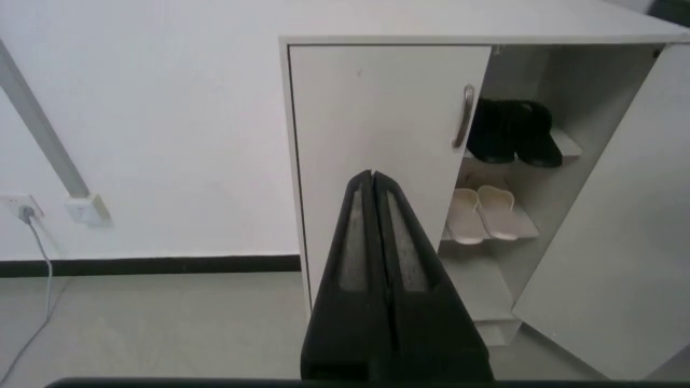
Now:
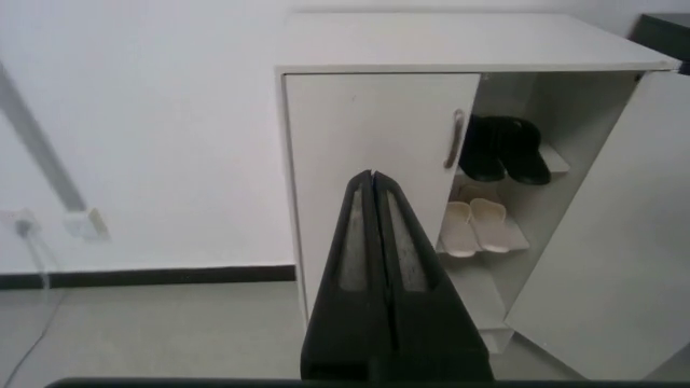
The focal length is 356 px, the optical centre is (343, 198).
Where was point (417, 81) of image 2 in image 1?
[426, 53]
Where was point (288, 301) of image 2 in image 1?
[292, 292]
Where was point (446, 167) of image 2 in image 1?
[455, 147]
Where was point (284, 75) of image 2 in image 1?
[288, 47]
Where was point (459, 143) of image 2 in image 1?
[468, 123]
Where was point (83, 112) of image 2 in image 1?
[85, 95]
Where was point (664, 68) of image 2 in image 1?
[685, 40]
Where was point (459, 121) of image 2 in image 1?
[469, 98]
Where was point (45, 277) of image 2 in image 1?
[49, 264]
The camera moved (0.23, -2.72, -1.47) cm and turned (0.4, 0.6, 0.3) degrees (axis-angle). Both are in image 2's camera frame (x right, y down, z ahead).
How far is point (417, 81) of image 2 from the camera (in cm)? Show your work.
Same point in image 1: (426, 53)
Lens distortion: small
Without the rotation = (426, 53) rotated by (-0.4, -0.6, -0.3) degrees = (421, 56)
Shift in y = 56 - 81 = -25 px
Pixels from centre = 56 - 198 = -142 px
Depth = (focal length * move down - pixels from centre * move ahead) / shift = (356 * (-2.72) - (-142) * (-1.47)) / (-25) = (-968.32 - 208.74) / (-25) = -1177.06 / (-25) = 47.1 cm
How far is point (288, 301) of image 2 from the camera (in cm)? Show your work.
Same point in image 1: (292, 292)
Lens distortion: small
Without the rotation = (292, 292) rotated by (-0.4, -0.6, -0.3) degrees = (289, 295)
Shift in y = 295 - 301 = -6 px, too small to triangulate
Depth ≈ 109.4 cm
